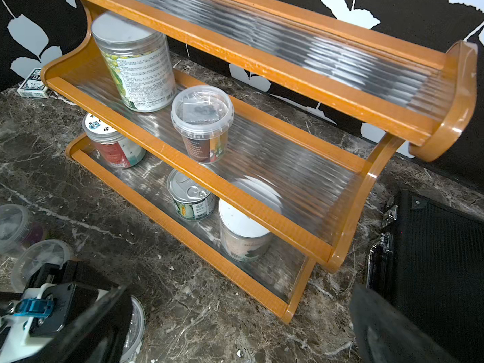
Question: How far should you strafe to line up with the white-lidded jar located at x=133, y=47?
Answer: 4.8 in left.

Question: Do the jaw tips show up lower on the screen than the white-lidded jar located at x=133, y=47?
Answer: Yes.

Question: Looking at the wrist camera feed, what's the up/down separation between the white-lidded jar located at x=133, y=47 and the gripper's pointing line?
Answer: 3.4 in up.

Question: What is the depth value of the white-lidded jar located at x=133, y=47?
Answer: 10.3 in.

